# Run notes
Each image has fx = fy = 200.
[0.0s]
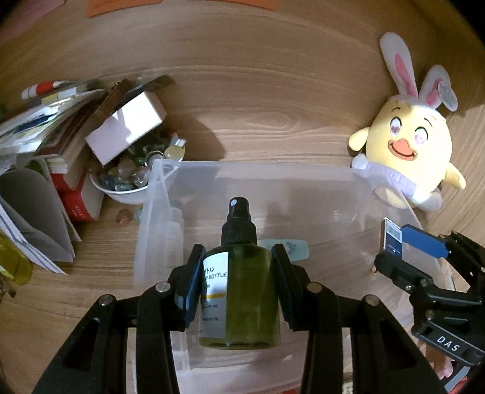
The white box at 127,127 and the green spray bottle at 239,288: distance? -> 154 mm
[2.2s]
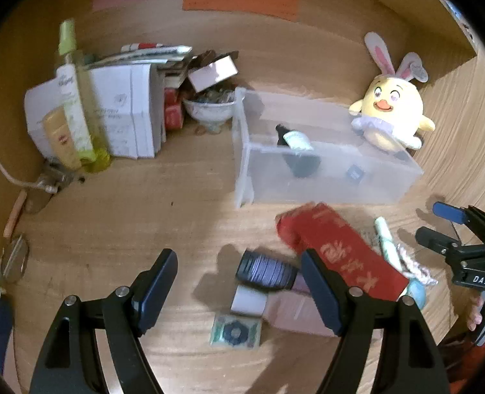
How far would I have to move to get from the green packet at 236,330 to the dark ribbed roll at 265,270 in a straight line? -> 50 mm
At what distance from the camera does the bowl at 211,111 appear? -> 279 mm
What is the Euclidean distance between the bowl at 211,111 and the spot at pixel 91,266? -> 260 mm
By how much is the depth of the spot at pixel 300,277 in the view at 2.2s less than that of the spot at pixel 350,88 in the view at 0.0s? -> 97 mm
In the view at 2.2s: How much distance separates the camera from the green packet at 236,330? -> 116 mm
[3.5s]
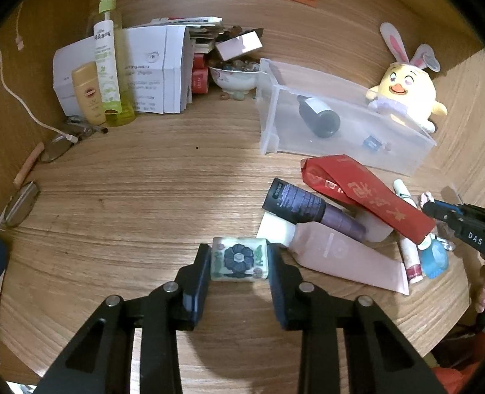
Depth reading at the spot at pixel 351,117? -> 171 mm
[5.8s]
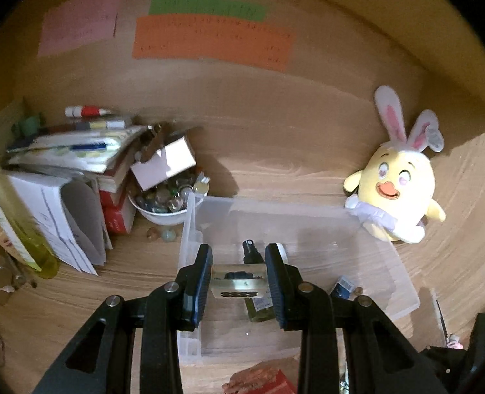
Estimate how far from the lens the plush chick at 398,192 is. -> 247 mm
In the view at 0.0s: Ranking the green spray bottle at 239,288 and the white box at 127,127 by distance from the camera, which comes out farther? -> The white box
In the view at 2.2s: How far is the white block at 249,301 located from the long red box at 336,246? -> 84 mm
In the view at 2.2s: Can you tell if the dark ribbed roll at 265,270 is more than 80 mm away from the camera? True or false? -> True
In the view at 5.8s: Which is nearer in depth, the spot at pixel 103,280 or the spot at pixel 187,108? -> The spot at pixel 103,280
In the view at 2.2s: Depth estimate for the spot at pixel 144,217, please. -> 188 mm
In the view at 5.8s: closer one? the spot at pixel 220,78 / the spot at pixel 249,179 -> The spot at pixel 220,78
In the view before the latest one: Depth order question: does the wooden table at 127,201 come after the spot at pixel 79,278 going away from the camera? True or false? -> True
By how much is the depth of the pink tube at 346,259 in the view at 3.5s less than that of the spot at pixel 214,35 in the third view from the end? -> 139 mm
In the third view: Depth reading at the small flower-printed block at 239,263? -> 109 mm
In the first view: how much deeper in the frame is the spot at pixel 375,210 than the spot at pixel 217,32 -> 66 mm
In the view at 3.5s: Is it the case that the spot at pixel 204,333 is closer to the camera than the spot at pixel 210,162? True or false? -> True
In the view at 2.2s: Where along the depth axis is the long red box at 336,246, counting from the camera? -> 149 mm
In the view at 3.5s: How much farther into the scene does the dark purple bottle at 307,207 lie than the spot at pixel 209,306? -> 29 mm
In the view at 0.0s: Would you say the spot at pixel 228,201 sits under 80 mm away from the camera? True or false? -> False
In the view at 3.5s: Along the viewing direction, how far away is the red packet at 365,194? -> 137 mm
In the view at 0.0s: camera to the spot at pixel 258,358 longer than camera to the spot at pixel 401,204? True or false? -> False
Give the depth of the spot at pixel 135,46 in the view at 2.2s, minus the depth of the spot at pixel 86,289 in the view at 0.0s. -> 104 mm
